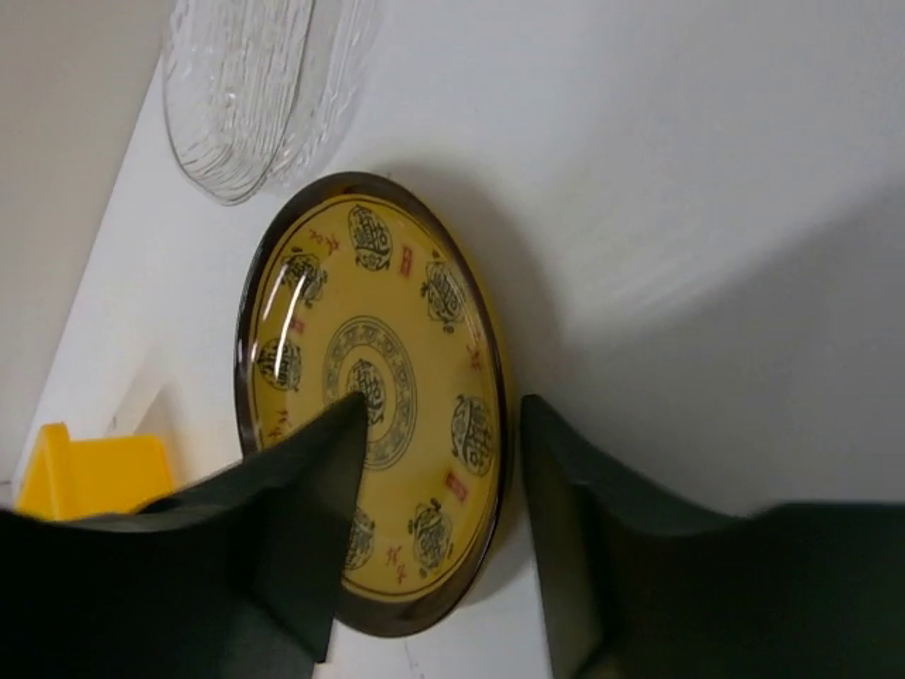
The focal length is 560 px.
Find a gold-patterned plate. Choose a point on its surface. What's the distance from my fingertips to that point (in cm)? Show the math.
Where the fingertips would meet: pixel (443, 406), depth ≈ 14.9 cm
Gold-patterned plate: pixel (362, 300), depth ≈ 19.6 cm
Ahead = object depth − fingertip depth = 19.6 − 14.9 = 4.7 cm
Right of the fingertips ≈ -3.0 cm
Down from the fingertips ≈ -3.1 cm
Distance = √(ahead² + right² + down²) = √(4.7² + (-3.0)² + (-3.1)²) = 6.4 cm
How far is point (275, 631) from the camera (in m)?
0.08
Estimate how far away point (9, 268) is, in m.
0.46
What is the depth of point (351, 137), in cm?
20.1
